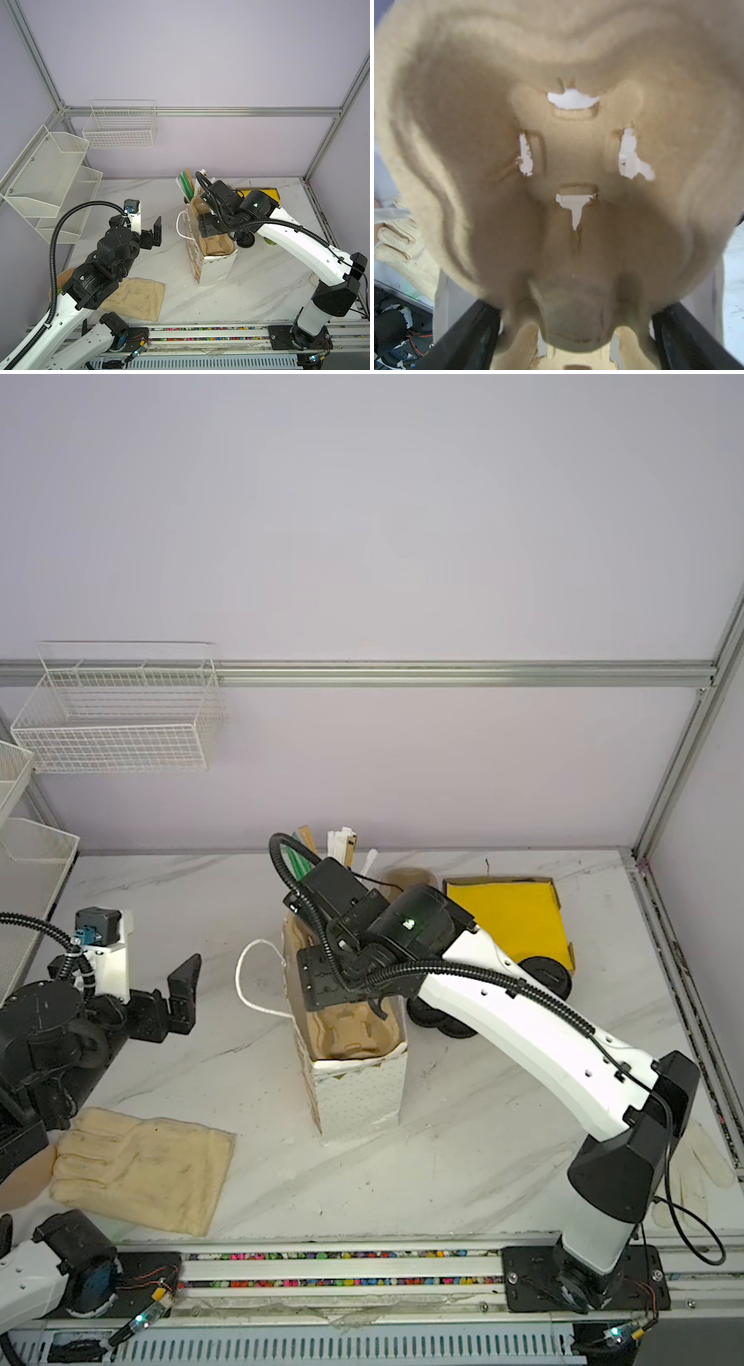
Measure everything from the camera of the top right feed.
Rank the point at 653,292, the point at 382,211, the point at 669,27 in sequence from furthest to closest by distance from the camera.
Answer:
the point at 382,211
the point at 653,292
the point at 669,27

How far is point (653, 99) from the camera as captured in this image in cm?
6.4

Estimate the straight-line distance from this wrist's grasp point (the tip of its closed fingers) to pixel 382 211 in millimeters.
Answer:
496

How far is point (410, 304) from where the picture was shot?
42.3cm

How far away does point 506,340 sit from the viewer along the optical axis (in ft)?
0.266

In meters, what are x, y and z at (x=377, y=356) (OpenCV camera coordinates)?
(-0.273, 0.242, 0.340)

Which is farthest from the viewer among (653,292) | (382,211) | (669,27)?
(382,211)

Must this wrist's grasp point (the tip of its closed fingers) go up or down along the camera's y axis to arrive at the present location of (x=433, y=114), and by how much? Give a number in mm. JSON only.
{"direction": "up", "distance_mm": 67}

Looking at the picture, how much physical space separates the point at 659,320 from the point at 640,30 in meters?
0.087

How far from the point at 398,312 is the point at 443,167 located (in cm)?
47.6

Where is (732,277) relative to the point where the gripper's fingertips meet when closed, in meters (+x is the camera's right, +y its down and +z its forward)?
(0.266, 0.087, 0.213)

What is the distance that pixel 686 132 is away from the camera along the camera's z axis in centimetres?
5.9

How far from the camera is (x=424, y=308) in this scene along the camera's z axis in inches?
16.55

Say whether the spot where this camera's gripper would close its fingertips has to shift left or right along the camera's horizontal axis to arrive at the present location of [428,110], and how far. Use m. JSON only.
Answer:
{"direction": "left", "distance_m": 0.042}

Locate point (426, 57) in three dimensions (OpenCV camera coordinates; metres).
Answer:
(-0.031, -0.029, 0.052)

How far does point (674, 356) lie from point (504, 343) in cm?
6.1

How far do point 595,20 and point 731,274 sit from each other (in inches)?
16.14

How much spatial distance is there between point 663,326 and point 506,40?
0.321 feet

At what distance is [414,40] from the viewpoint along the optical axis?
0.161 feet

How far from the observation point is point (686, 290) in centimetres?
6.7

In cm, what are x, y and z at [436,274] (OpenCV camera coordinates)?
(-22.7, 15.4, 40.7)

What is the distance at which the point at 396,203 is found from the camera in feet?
1.431

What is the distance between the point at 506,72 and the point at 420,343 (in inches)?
20.29

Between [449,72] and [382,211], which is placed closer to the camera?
[449,72]

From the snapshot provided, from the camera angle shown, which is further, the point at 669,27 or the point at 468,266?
the point at 468,266

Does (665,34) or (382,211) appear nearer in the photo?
(665,34)

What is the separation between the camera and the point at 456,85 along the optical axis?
59mm
